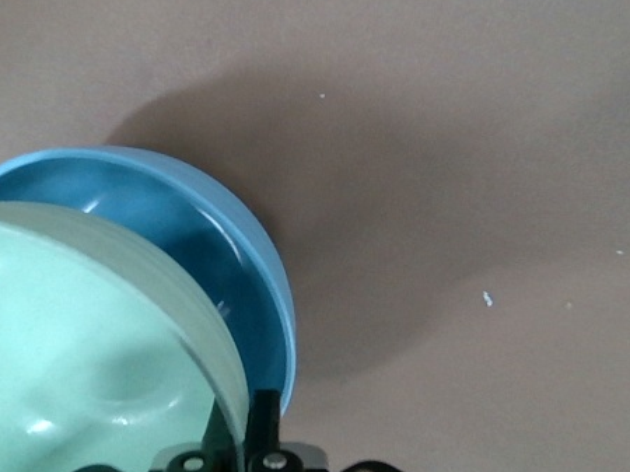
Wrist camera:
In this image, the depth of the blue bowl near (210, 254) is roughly 21.0 cm.
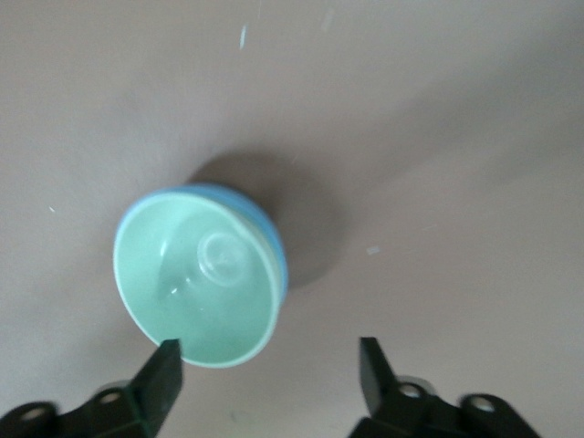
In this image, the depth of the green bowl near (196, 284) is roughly 28.2 cm.
